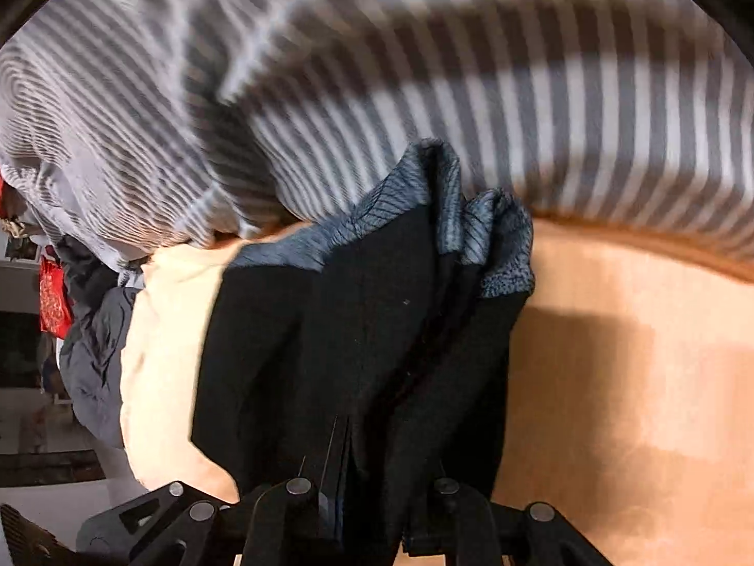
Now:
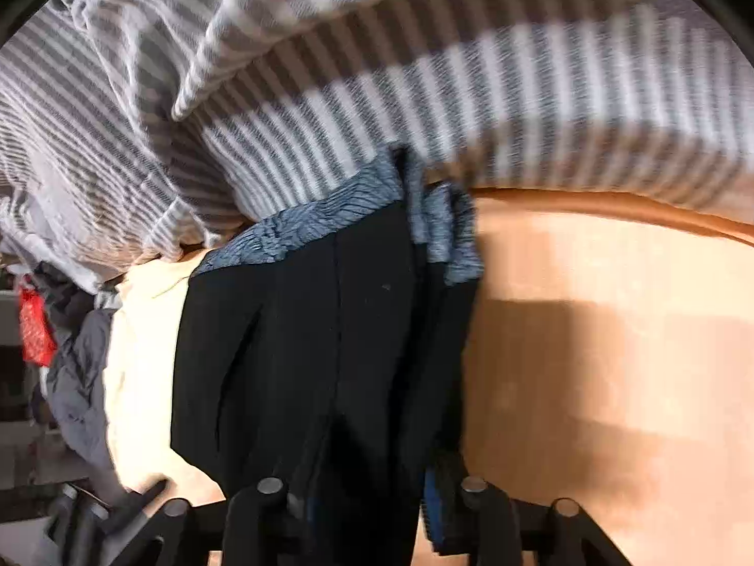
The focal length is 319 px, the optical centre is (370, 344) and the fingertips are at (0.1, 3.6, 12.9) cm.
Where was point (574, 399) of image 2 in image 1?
[604, 415]
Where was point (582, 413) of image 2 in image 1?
[609, 428]
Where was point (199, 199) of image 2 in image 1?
[238, 189]
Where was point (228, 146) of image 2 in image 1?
[278, 137]
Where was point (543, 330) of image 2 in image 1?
[584, 347]
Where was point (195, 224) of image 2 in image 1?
[231, 213]
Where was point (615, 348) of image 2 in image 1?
[646, 369]
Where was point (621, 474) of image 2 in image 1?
[635, 489]
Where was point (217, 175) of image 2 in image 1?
[262, 165]
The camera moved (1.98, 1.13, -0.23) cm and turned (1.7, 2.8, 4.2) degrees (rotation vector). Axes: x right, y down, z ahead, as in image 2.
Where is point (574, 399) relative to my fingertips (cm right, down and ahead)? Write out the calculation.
Same point in image 1: (604, 415)
Lens distortion: too large to triangulate
Depth by eye ≈ 16.1 cm
Right of the camera ≈ 12.3 cm
Down from the camera ≈ 3.3 cm
Offset = (right, down, depth) - fingertips = (12.3, 3.3, 16.1) - (0.1, 3.6, 12.9) = (12.2, -0.3, 3.2) cm
Between the fingers? no
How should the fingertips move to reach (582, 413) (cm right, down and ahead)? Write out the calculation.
Same point in image 1: (609, 428)
Lens distortion: too large to triangulate
Depth by eye ≈ 15.8 cm
Right of the camera ≈ 12.8 cm
Down from the camera ≈ 4.1 cm
Offset = (right, down, depth) - fingertips = (12.8, 4.1, 15.8) - (0.1, 3.6, 12.9) = (12.7, 0.5, 2.9) cm
Between the fingers? no
